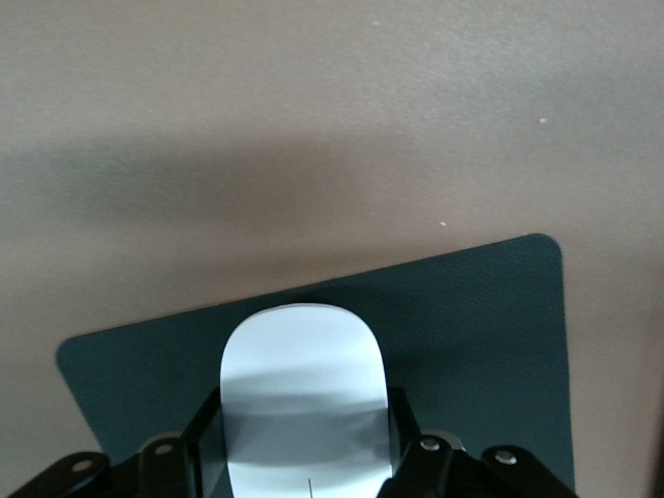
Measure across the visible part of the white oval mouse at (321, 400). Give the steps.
Real span ≈ 5.8 cm
Edge pixels: (222, 407), (386, 397)
Apparent span = √((386 - 222)² + (407 - 397)²) = 164 px
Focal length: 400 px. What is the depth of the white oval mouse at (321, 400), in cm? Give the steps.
Distance from the camera = focal length × real span / apparent span = 400 × 5.8 / 164 = 14.1 cm
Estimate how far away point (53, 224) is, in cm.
15.0
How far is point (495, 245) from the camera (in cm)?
15.9
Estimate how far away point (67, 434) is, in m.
0.18
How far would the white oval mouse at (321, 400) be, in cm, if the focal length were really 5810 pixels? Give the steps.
Distance from the camera = focal length × real span / apparent span = 5810 × 5.8 / 164 = 205.5 cm
